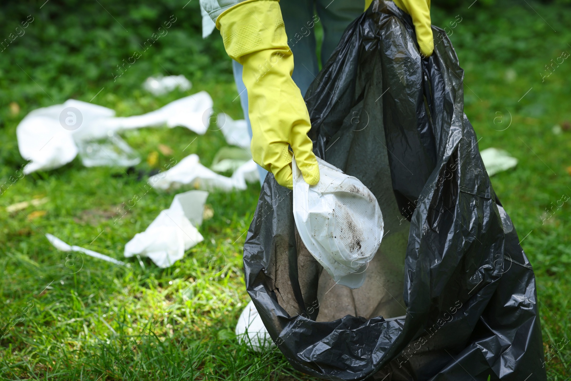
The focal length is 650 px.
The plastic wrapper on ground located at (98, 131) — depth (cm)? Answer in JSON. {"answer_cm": 145.2}
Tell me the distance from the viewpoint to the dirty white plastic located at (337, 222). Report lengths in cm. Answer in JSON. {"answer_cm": 77.7}
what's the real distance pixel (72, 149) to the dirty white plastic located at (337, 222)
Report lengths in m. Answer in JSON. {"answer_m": 0.809}
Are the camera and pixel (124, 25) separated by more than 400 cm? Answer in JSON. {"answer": false}
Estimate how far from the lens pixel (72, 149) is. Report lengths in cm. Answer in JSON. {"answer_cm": 138.6}
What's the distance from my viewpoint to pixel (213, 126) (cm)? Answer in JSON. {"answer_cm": 153.5}
